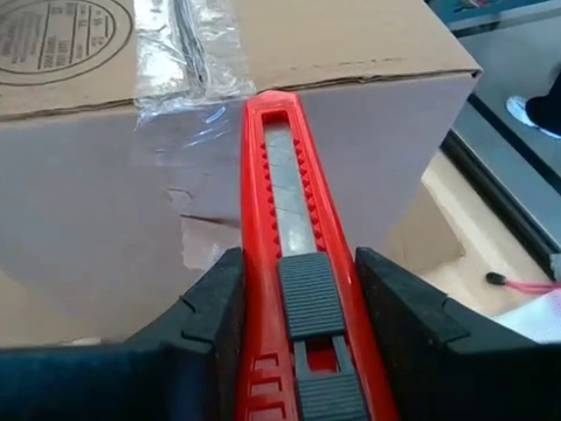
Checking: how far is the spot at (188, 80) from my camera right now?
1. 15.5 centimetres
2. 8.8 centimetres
1. 15.5 centimetres
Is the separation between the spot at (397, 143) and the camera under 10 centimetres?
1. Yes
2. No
2. No
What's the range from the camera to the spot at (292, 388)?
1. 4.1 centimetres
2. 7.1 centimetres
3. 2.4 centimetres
2. 7.1 centimetres
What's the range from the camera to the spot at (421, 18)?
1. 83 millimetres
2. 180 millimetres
2. 180 millimetres
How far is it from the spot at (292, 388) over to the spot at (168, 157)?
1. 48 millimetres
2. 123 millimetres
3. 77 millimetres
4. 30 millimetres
2. 123 millimetres
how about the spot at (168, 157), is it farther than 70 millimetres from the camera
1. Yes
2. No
1. Yes
